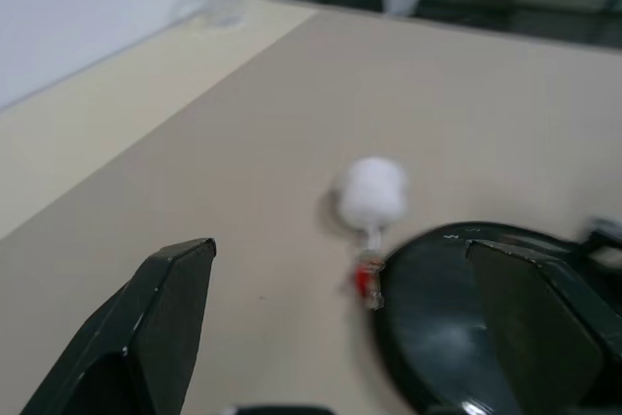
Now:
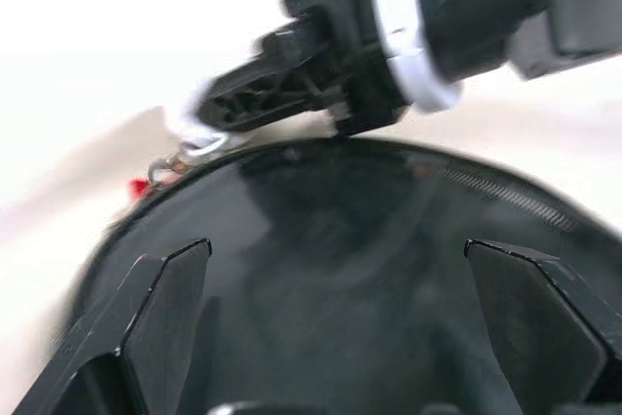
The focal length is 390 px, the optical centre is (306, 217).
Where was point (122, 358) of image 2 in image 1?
on the gripper
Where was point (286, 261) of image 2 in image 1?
[451, 273]
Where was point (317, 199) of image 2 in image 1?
[446, 230]
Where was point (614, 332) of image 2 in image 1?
on the gripper
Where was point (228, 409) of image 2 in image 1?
on the gripper
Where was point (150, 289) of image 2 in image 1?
on the gripper
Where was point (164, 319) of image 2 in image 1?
on the gripper
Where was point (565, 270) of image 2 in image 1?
on the gripper
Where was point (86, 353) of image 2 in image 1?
on the gripper
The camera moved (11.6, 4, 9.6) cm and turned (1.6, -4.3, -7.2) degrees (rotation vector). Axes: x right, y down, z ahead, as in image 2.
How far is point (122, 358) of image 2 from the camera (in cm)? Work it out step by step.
In image 1: it moves with the camera, so can't triangulate
Estimated depth ≈ 5.9 cm
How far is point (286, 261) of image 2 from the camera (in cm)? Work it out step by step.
In image 1: (451, 273)
Lens distortion: small
With the camera's turn undone = (451, 273) rotated by (-1.6, 4.3, 7.2) degrees = (477, 306)
Parallax in x = 477 − 286 = 191 px
Pixels from centre = 477 − 306 = 171 px
Depth = (focal length × move right − pixels from centre × move ahead) / parallax = (390 × 11.6 − 171 × 9.6) / 191 = (4524 − 1641.6) / 191 = 2882.4 / 191 = 15.1 cm
